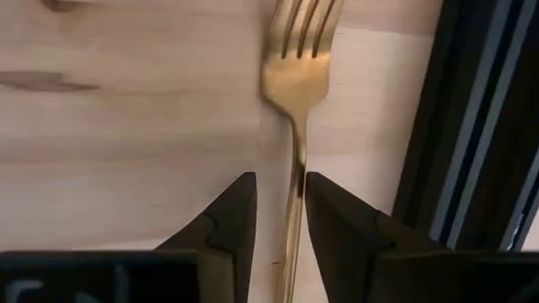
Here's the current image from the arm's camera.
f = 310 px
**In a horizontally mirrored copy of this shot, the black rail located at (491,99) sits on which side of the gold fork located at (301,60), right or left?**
left

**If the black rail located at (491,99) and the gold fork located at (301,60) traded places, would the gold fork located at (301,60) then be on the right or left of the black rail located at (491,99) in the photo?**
right

